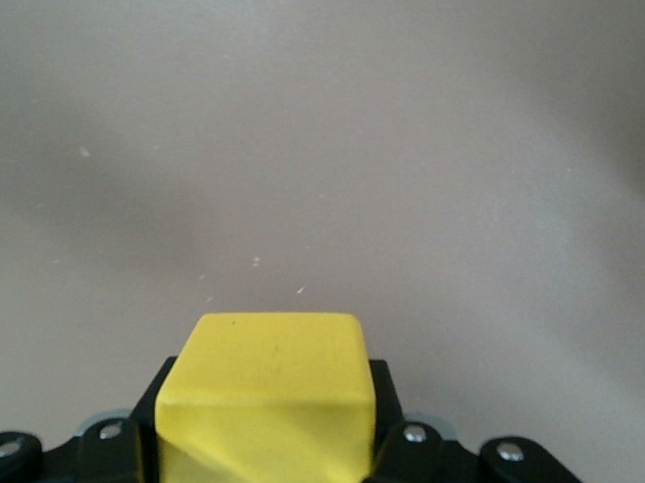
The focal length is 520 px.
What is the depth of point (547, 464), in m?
0.102
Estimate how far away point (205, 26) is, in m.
0.298
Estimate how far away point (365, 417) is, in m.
0.113
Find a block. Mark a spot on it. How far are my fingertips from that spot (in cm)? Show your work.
Where the fingertips would meet: at (280, 388), depth ≈ 16.4 cm
Block: at (264, 404), depth ≈ 11.3 cm
Ahead = object depth - fingertip depth = 11.3 - 16.4 = -5.1 cm
Right of the fingertips ≈ 0.0 cm
Down from the fingertips ≈ -1.5 cm
Straight-line distance = √(ahead² + right² + down²) = √((-5.1)² + 0.0² + (-1.5)²) = 5.3 cm
